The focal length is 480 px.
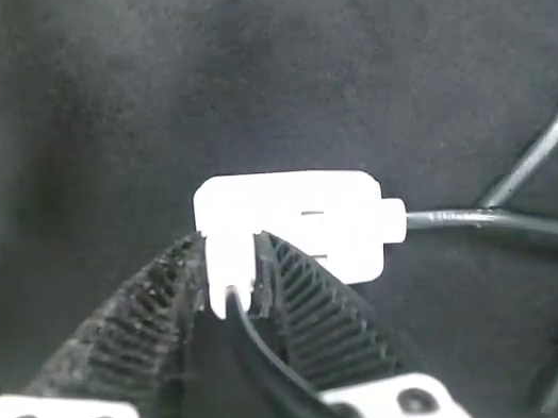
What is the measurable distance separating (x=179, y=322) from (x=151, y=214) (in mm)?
54

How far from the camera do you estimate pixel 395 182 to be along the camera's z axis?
14.2 centimetres

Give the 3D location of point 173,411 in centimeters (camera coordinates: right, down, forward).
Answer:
(-1.9, 3.6, 8.9)

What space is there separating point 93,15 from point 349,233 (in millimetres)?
95

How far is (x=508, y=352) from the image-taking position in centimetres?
15.3

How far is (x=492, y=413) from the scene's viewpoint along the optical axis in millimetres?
158

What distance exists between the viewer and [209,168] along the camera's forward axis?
5.57 inches

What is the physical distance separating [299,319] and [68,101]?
9.3 centimetres

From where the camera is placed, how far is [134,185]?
0.14 m

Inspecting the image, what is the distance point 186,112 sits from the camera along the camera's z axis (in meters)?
0.14

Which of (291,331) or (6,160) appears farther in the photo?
(6,160)

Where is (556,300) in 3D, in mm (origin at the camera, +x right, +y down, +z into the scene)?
(83, 27, 149)

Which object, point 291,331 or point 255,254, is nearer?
point 291,331

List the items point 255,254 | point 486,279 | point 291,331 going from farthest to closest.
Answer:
1. point 486,279
2. point 255,254
3. point 291,331

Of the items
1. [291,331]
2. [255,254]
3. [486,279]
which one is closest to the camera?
[291,331]

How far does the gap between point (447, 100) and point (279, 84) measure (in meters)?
0.05

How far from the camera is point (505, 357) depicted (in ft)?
0.50

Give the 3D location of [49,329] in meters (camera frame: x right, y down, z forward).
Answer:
(-0.072, 0.038, 0.153)

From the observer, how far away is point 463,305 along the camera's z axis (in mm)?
150

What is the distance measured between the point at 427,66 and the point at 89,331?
0.355 feet

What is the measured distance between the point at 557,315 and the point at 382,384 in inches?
3.78

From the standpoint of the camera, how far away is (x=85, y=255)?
14.8 centimetres
